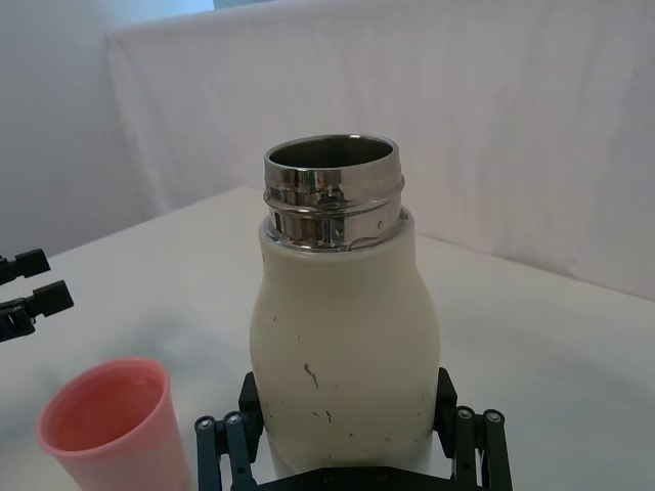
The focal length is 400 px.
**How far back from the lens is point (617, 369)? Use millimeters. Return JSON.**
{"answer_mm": 326}

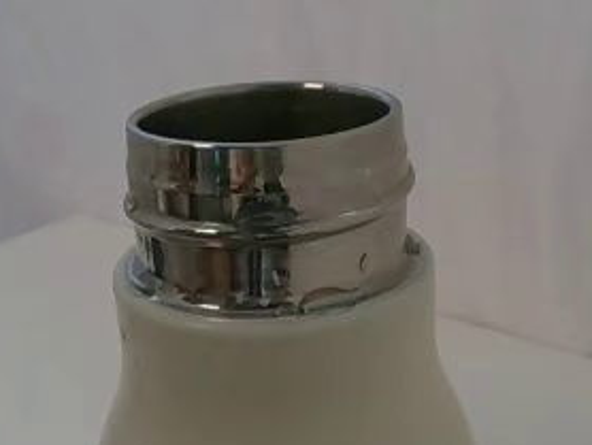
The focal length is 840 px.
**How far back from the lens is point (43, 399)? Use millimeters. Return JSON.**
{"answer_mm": 493}

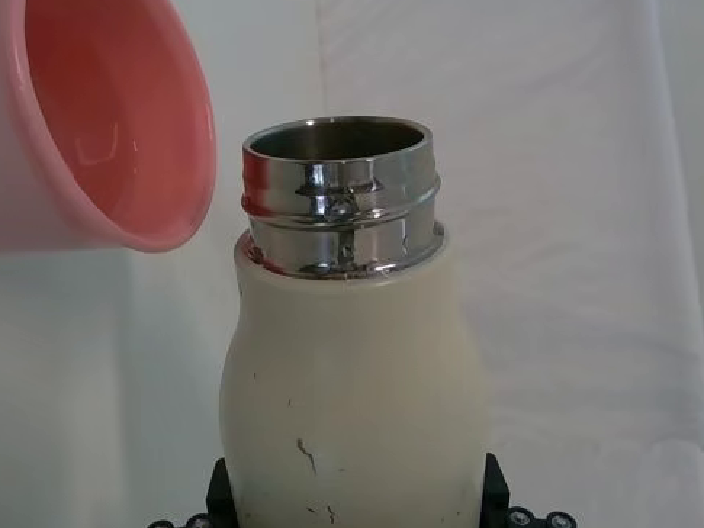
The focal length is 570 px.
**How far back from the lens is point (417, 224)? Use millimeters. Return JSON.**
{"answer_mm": 115}

